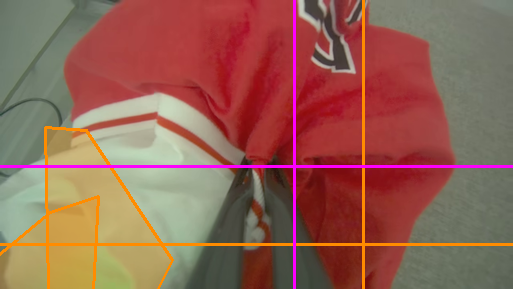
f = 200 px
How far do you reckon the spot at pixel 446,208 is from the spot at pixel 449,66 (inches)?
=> 4.3 inches
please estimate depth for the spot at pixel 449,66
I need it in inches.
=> 5.5 inches
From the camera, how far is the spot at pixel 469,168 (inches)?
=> 4.4 inches
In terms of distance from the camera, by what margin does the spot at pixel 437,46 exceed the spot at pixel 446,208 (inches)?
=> 1.6 inches
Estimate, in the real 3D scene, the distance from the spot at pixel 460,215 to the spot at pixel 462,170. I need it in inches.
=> 1.1 inches
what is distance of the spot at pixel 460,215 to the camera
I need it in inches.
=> 4.1 inches
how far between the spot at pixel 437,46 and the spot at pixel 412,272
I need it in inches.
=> 6.7 inches
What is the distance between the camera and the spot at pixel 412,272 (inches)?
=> 3.8 inches
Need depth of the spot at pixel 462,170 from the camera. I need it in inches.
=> 4.4 inches
